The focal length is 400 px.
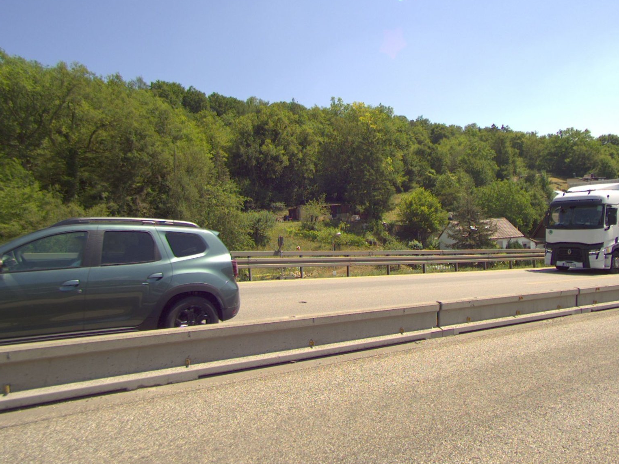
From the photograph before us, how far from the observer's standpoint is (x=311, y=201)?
67.2 m

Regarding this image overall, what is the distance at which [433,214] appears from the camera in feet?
234

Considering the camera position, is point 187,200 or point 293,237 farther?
point 293,237

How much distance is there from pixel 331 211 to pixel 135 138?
36819 mm

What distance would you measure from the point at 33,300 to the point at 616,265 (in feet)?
69.0

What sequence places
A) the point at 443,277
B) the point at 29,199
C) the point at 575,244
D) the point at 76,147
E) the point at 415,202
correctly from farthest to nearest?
the point at 415,202
the point at 76,147
the point at 29,199
the point at 575,244
the point at 443,277

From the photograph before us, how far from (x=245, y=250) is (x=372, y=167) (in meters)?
68.1

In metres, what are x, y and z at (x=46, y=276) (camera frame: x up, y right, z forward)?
(-0.46, -2.80, 4.23)

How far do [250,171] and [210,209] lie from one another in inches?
1236

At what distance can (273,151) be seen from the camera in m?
72.9

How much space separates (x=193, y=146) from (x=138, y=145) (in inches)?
282

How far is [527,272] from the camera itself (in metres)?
15.7

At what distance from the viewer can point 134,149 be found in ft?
163

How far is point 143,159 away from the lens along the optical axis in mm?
53156

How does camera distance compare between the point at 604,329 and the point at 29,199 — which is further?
the point at 29,199

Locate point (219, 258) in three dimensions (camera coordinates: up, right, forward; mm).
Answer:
(-355, -1232, 5493)

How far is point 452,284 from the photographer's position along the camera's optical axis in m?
11.8

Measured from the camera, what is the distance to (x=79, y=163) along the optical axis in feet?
204

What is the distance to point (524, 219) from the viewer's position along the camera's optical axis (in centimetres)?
7529

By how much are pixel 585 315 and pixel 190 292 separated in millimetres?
7080

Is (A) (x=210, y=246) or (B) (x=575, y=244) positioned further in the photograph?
(B) (x=575, y=244)

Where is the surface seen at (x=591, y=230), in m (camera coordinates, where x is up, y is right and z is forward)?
(0.05, 12.04, 17.15)

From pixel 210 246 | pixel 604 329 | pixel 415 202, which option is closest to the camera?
pixel 210 246
